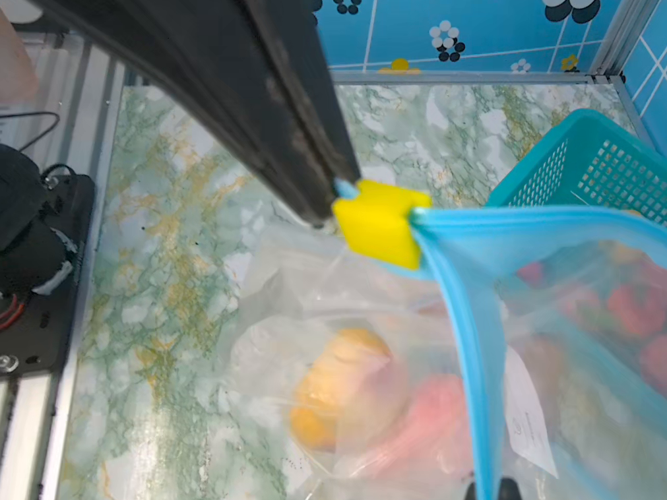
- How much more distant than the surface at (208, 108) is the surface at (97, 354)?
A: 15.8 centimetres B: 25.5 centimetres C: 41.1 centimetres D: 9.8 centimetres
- C
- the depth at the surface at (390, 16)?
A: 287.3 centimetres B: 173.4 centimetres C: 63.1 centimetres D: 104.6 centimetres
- C
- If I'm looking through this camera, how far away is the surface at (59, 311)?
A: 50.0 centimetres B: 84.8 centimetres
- A
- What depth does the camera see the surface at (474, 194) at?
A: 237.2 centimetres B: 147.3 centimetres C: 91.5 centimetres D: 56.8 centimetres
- D
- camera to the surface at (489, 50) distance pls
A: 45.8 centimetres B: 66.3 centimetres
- B
